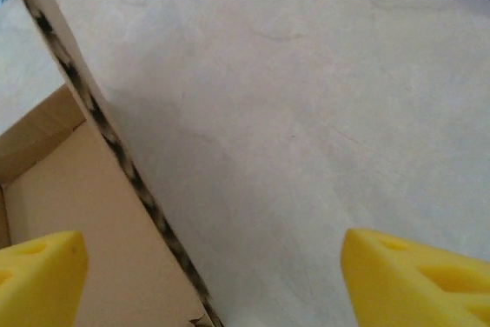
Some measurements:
Input: After going 200 millimetres forward, am I still short of the box near (x=49, y=177)?
(a) Yes
(b) No
Output: (a)
Input: The box near (x=49, y=177) left of the gripper?
(a) No
(b) Yes
Output: (b)
